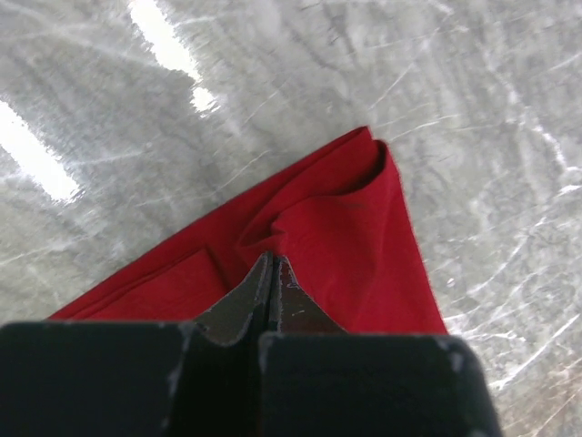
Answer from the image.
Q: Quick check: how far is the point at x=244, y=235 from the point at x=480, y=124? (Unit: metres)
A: About 0.165 m
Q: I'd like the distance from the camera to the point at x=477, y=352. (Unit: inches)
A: About 11.8 in
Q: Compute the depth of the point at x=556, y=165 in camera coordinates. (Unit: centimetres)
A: About 25.9 cm
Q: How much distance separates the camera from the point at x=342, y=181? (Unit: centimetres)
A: About 20.0 cm
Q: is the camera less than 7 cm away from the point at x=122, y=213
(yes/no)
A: No
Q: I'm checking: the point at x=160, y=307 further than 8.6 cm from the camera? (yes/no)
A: Yes
